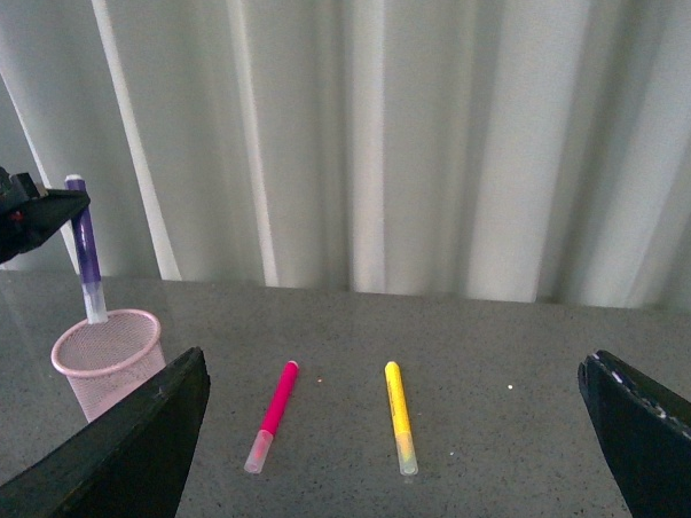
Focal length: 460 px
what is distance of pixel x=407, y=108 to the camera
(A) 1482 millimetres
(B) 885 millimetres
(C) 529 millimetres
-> C
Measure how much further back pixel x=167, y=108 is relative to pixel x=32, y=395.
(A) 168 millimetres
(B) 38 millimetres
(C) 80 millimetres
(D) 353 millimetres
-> C
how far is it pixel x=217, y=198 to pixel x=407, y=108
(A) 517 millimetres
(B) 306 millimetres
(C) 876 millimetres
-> B
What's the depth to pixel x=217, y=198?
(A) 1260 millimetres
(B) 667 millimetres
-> B
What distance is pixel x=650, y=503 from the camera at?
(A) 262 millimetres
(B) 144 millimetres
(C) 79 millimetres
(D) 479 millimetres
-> C
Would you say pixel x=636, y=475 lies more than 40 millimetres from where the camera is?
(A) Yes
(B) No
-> A
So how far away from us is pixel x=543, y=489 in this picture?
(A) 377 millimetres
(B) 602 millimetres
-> A
